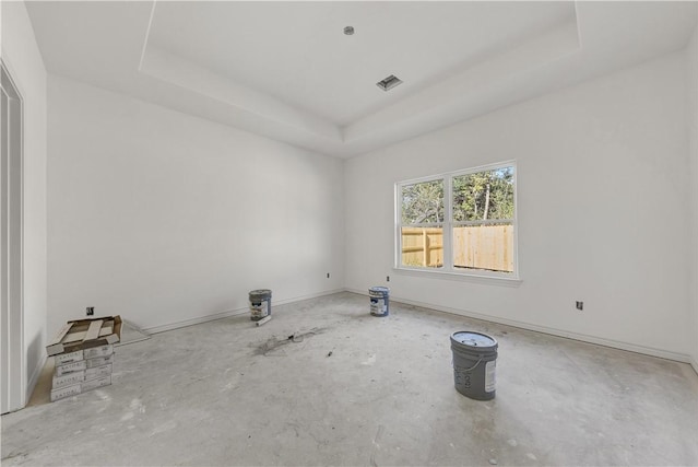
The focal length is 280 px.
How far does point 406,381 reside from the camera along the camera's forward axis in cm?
235

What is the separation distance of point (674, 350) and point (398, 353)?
2.64 metres

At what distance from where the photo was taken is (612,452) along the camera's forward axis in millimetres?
1580

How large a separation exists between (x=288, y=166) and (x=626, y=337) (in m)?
5.15

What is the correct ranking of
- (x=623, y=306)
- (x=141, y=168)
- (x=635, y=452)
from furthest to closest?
(x=141, y=168), (x=623, y=306), (x=635, y=452)

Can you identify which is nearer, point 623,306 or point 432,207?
point 623,306

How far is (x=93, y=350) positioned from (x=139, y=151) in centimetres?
240

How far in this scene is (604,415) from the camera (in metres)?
1.89

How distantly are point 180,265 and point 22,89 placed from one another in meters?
2.32

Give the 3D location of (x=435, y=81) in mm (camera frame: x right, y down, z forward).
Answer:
(1135, -2002, 3644)

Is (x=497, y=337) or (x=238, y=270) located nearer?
(x=497, y=337)

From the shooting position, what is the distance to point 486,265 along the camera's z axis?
4.01m

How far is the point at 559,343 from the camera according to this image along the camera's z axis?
10.1ft

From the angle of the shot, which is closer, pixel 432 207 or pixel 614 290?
pixel 614 290

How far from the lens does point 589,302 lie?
3.11 m

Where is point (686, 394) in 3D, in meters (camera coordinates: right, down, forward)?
(2.57, 1.22, 2.10)

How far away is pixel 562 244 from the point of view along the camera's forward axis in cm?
330

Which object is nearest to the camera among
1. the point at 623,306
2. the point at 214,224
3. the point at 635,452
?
the point at 635,452

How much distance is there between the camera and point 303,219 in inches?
211

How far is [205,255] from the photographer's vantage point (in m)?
4.06

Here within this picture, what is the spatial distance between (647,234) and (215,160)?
5.33 metres

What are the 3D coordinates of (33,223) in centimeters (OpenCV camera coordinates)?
(-273, -8, 239)

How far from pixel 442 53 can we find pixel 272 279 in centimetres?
410
